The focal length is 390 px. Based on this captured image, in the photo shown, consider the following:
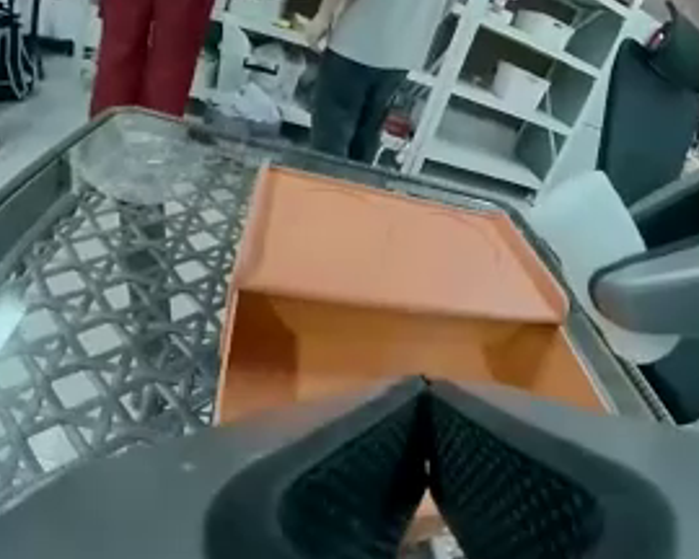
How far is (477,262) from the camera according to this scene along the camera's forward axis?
315 millimetres

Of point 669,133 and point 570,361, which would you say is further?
point 669,133

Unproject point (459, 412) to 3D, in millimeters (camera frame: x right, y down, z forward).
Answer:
(26, 33, 93)

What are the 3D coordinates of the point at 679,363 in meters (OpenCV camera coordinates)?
(0.695, 0.223, 0.681)

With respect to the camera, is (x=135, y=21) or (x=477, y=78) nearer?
(x=135, y=21)

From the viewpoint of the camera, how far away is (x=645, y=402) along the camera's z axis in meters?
0.325

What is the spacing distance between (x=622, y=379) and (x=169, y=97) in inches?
58.80

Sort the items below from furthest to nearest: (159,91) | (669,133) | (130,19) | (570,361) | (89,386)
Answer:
(159,91), (130,19), (669,133), (570,361), (89,386)

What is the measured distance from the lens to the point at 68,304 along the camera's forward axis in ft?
0.867

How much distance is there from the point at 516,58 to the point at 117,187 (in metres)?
2.585

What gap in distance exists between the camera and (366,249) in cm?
28.3

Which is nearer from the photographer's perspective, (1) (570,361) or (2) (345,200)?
(1) (570,361)

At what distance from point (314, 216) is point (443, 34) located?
209.0cm

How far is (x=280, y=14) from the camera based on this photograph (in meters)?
1.639

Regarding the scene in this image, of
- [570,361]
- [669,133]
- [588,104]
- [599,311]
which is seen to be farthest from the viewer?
[588,104]

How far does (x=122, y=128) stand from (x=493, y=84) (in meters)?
2.211

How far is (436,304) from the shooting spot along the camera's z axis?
0.262 meters

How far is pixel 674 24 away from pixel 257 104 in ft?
5.315

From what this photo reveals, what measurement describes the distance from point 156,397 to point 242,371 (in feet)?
0.189

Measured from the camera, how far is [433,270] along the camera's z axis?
289 mm

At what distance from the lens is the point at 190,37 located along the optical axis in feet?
3.667

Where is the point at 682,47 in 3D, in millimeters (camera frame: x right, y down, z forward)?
(787, -516, 605)

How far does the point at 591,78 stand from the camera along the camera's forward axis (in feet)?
6.097
